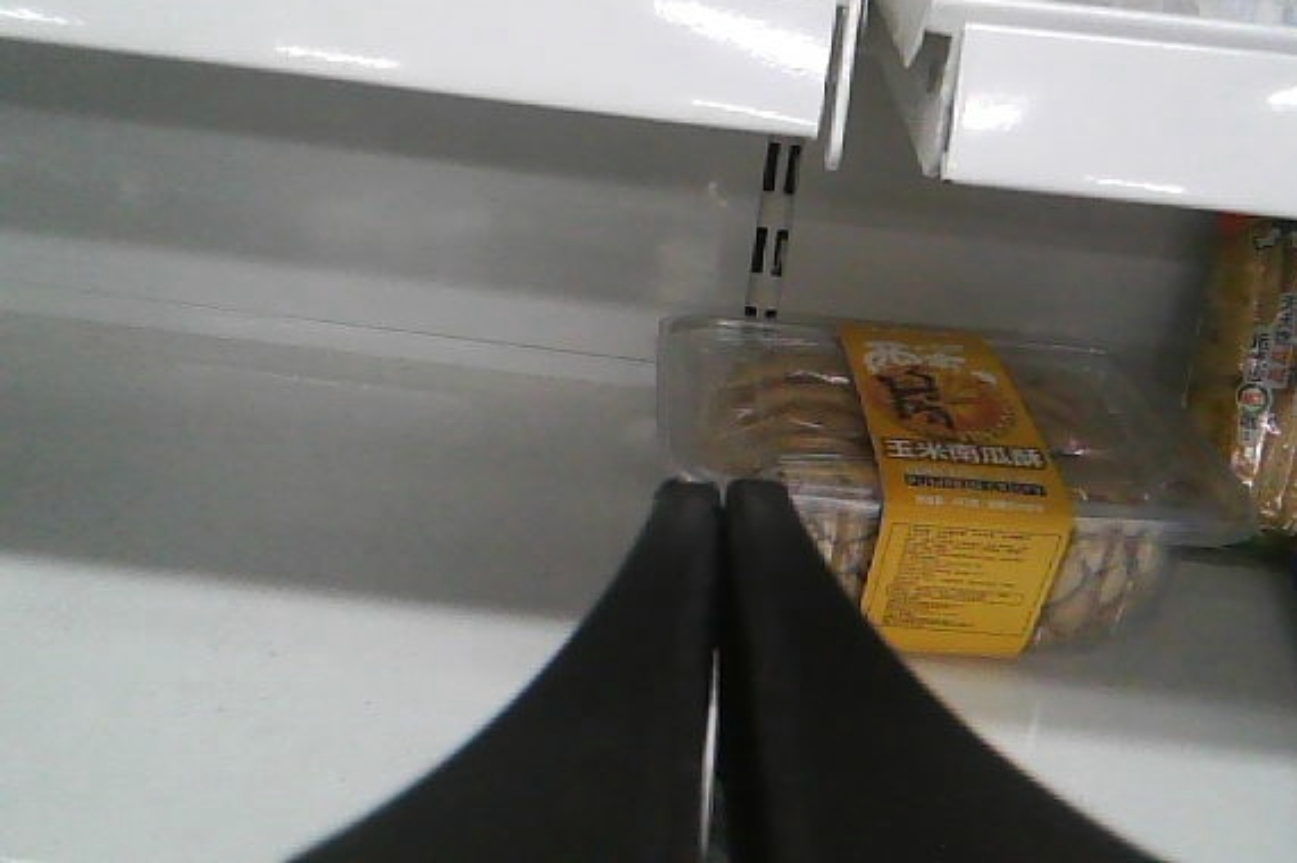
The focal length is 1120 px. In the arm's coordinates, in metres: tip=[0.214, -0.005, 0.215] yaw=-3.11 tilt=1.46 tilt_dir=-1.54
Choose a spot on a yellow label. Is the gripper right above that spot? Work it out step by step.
Yellow label: at (955, 480)
Where the gripper would land: below the picture
Error right in the picture: about 0.108 m
Error up in the picture: about 0.257 m
Picture right, in the arm's axes = (cos(yaw), sin(yaw)) = (cos(-3.11), sin(-3.11)) = (-1.000, -0.032)
Picture up, in the arm's axes = (-sin(yaw), cos(yaw)) = (0.032, -1.000)
Move = error right * picture right + error up * picture up = 0.108 * (-1.000, -0.032) + 0.257 * (0.032, -1.000) = (-0.100, -0.260) m
New position = tip + move = (0.214, -0.005) + (-0.100, -0.260) = (0.114, -0.265) m
Distance to move = sqrt((-0.100)^2 + (-0.260)^2) = 0.279 m
Lined up (within 0.02 m)? 0.279 >= 0.02, so no
